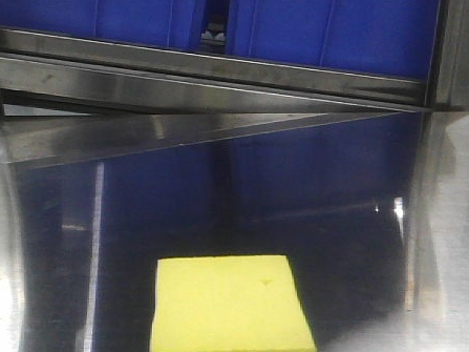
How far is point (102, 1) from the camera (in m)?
0.693
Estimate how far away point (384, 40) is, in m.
0.702
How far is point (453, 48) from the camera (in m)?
0.627
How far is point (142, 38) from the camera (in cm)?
71.0
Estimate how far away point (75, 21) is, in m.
0.707
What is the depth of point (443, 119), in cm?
66.1
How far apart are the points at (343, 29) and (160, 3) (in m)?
0.250
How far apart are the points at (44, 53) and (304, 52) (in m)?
0.350
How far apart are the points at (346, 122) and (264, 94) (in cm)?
11.9
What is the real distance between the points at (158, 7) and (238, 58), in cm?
12.7
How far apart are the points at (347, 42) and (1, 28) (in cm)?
47.5
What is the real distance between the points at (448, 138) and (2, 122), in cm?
59.5
